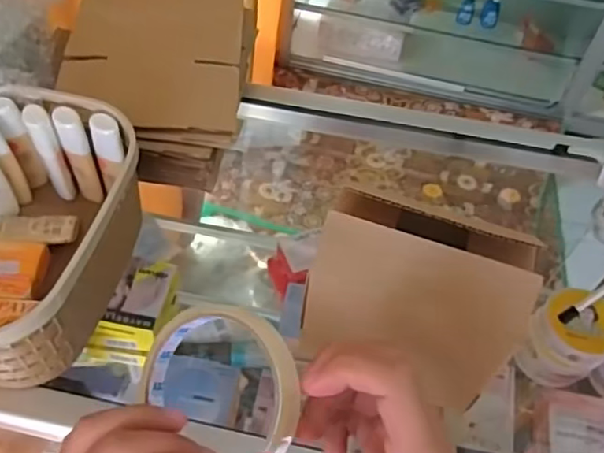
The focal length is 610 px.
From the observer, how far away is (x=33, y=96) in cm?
47.8

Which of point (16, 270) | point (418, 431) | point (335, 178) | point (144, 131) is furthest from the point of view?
point (335, 178)

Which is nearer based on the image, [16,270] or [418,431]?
[418,431]

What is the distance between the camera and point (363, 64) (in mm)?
2032

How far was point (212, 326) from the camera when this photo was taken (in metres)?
0.927

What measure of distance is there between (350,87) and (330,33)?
0.188 meters

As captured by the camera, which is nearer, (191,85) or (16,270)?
(16,270)

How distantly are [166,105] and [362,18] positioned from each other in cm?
159.5

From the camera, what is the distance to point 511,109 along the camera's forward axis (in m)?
1.995

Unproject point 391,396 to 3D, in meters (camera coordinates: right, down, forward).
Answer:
(0.037, 0.071, 0.253)

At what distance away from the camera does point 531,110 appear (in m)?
2.018

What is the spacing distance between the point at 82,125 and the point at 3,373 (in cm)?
19.5

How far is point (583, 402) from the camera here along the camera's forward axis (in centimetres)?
64.0

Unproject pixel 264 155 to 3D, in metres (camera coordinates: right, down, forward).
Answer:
(-0.122, -0.224, 1.934)

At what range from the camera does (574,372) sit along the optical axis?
2.195ft

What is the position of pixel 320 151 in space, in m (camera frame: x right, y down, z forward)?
(0.056, -0.240, 1.969)

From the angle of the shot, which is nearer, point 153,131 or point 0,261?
point 0,261

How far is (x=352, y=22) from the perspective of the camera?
199.3cm

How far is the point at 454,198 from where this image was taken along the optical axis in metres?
1.918

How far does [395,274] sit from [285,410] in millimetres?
124

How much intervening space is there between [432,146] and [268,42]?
1.988 feet

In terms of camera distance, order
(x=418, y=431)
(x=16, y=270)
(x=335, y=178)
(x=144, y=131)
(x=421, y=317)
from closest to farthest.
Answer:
(x=418, y=431)
(x=421, y=317)
(x=16, y=270)
(x=144, y=131)
(x=335, y=178)

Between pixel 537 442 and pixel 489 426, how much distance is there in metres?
0.061
